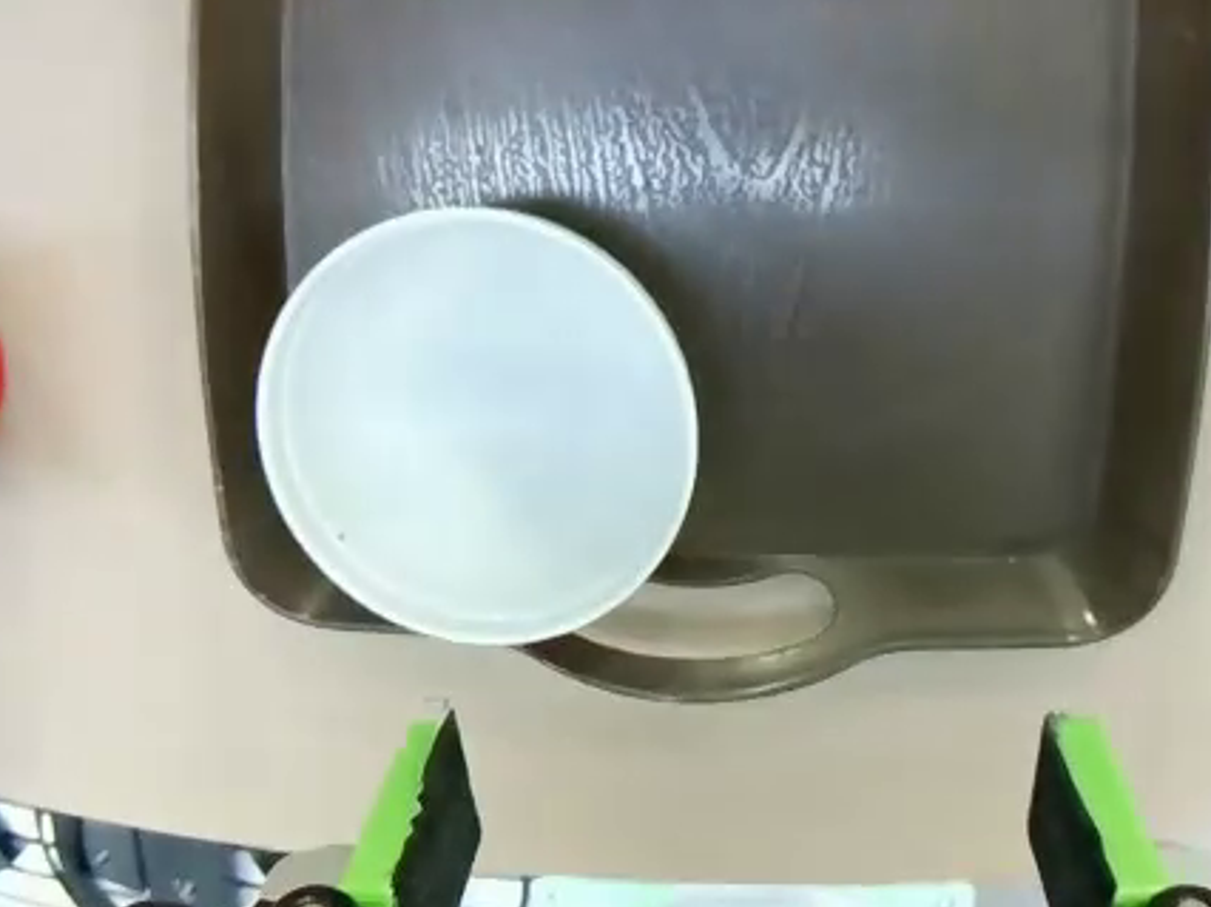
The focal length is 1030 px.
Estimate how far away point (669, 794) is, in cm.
34.8
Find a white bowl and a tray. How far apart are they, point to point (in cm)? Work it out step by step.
White bowl: pixel (481, 427), depth ≈ 27.4 cm
Tray: pixel (868, 75), depth ≈ 27.8 cm
Offset in the image plane ≈ 14.7 cm
Depth offset = 27.8 - 27.4 = 0.4 cm
Distance = sqrt(offset in the image plane^2 + depth offset^2) = sqrt(14.7^2 + 0.4^2) = 14.7 cm
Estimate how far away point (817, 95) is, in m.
0.28
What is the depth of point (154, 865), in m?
0.52
